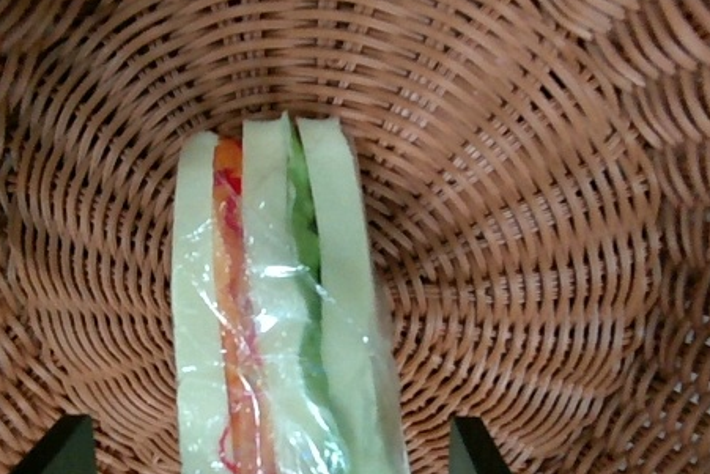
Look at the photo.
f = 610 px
Query: Locate the sandwich and estimate the distance from the camera (mm).
Result: (287, 381), 138 millimetres
Query: Tell the distance of the fingers tips to the basket at (570, 158).
Result: About 111 millimetres from the basket at (570, 158).
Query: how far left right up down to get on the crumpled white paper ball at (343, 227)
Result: I don't see any crumpled white paper ball in this image.
